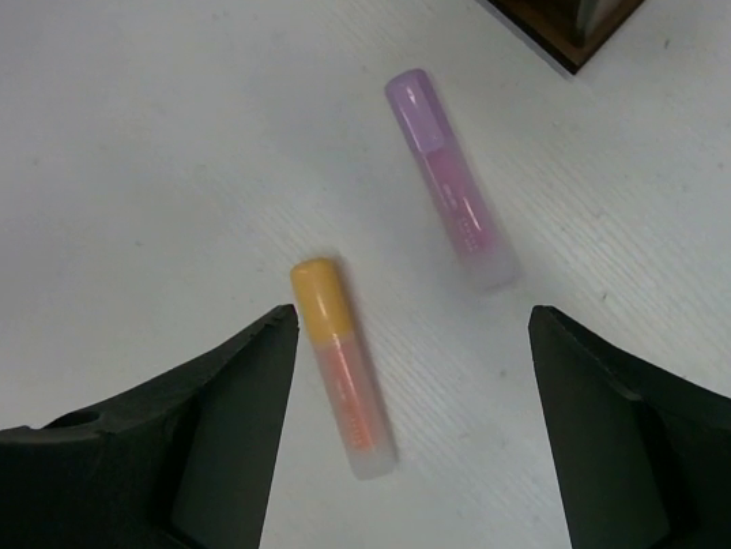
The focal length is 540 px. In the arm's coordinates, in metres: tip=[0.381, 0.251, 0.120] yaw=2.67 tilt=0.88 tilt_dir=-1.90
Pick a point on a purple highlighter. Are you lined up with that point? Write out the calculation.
Purple highlighter: at (483, 251)
Going straight down, the gripper lands at: (457, 282)
Offset right in the picture ≈ 0.014 m
Offset up in the picture ≈ 0.016 m
Picture right, in the arm's axes = (cos(yaw), sin(yaw)) = (cos(2.67), sin(2.67)) = (-0.891, 0.454)
Picture up, in the arm's axes = (-sin(yaw), cos(yaw)) = (-0.454, -0.891)
Move = offset right × picture right + offset up × picture up = 0.014 × (-0.891, 0.454) + 0.016 × (-0.454, -0.891) = (-0.020, -0.008) m
Target = tip + move = (0.381, 0.251) + (-0.020, -0.008) = (0.361, 0.243) m
Length of the move = √((-0.020)² + (-0.008)²) = 0.022 m
Lined up (within 0.02 m)? 0.022 ≥ 0.02, so no
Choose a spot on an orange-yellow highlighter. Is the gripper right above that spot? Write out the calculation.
Orange-yellow highlighter: at (317, 285)
Going straight down, the gripper lands at: (457, 282)
Offset right in the picture ≈ -0.070 m
Offset up in the picture ≈ -0.001 m
Picture right, in the arm's axes = (cos(yaw), sin(yaw)) = (cos(2.67), sin(2.67)) = (-0.891, 0.454)
Picture up, in the arm's axes = (-sin(yaw), cos(yaw)) = (-0.454, -0.891)
Move = offset right × picture right + offset up × picture up = -0.070 × (-0.891, 0.454) + (-0.001) × (-0.454, -0.891) = (0.063, -0.031) m
Target = tip + move = (0.381, 0.251) + (0.063, -0.031) = (0.444, 0.220) m
Length of the move = √(0.063² + (-0.031)²) = 0.070 m
Lined up (within 0.02 m)? 0.070 ≥ 0.02, so no
